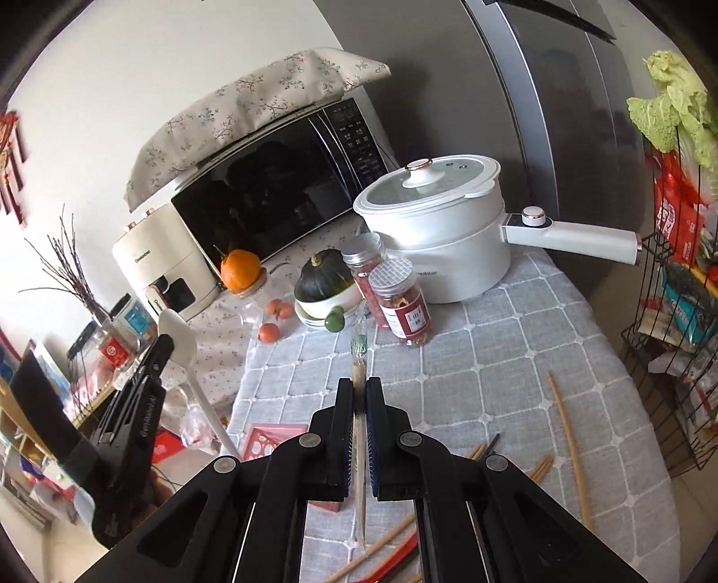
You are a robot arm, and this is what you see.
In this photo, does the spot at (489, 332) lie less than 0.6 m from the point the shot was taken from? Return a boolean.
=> true
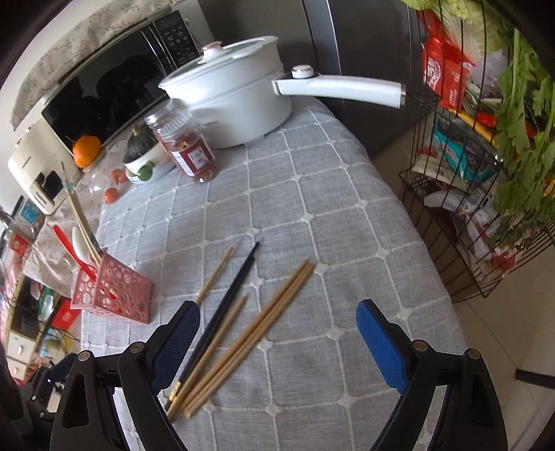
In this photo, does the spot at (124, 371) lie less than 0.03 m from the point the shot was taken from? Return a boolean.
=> false
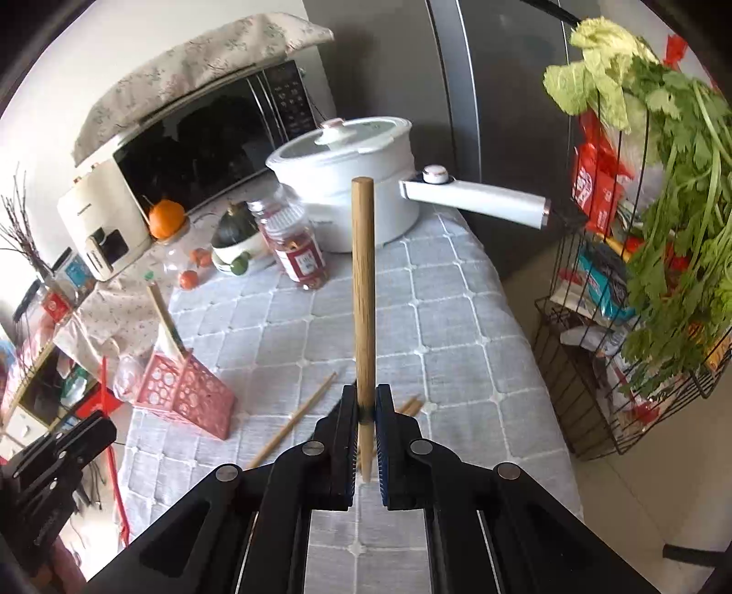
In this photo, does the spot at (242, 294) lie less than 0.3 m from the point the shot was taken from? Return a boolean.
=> false
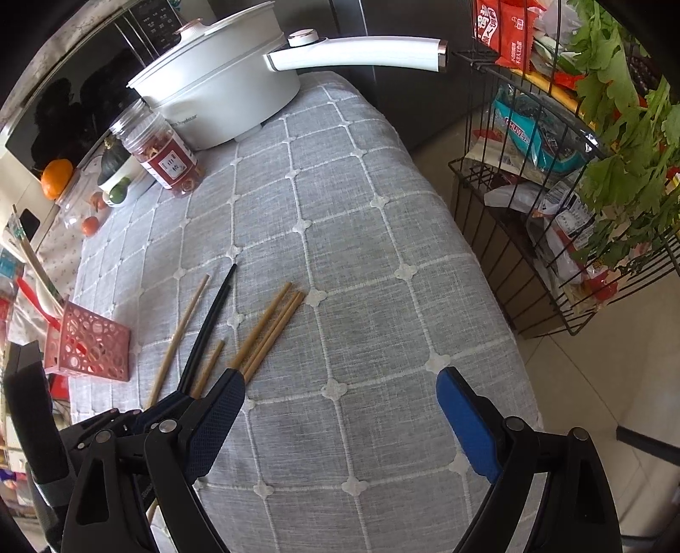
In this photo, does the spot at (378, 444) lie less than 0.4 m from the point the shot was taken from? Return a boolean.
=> true
